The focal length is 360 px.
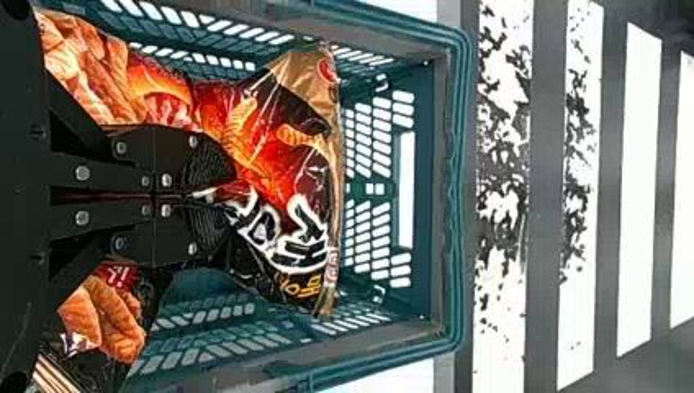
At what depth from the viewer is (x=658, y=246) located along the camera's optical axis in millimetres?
2695

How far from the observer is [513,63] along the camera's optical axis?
5.579 ft

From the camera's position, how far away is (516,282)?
5.805 ft

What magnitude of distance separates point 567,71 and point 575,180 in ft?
2.031

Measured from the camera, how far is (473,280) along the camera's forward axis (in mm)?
1598

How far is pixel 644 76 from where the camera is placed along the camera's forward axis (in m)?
2.467

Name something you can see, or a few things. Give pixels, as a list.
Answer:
- crate (455,197)

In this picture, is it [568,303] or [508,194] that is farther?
[568,303]

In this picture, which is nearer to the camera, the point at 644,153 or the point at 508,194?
the point at 508,194

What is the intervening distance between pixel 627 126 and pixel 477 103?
5.005 feet

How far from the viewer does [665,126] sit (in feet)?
8.811

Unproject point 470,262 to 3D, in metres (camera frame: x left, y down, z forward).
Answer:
(-0.550, 0.303, 1.579)

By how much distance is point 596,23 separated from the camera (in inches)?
83.00

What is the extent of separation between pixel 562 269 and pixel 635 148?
116.9 centimetres

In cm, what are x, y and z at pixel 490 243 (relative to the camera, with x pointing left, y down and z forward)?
(-66.6, 22.5, 165.1)

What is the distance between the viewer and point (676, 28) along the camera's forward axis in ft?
8.944

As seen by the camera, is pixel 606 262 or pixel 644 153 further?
pixel 644 153

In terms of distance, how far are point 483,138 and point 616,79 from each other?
1.366 meters
